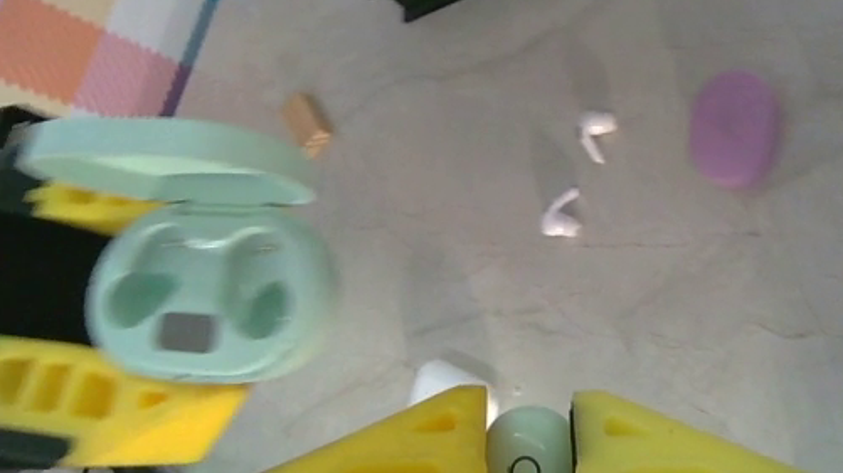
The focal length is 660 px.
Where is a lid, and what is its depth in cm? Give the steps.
Pixel: (137, 157)
Edge pixels: (24, 151), (313, 168)
Apparent size = √((313 − 24)² + (168 − 151)²) = 289 px
True size ≈ 5.6 cm
Depth = focal length × true size ÷ apparent size = 660 × 5.6 ÷ 289 = 12.8 cm
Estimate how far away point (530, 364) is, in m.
0.386
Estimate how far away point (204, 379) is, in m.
0.144
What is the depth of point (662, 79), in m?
0.395
